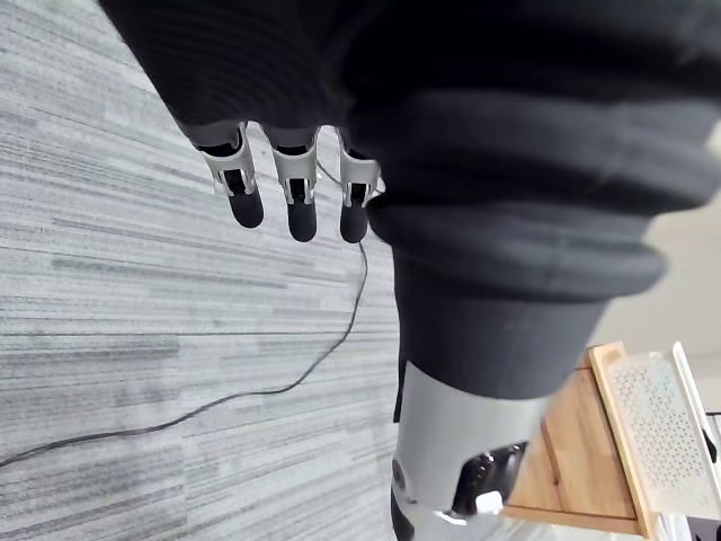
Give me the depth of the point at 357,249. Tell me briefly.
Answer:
It's about 105.6 centimeters away.
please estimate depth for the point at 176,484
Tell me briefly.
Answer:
Looks like 56.4 centimeters.
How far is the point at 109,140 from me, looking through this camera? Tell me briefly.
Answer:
It's roughly 63.0 centimeters from the lens.
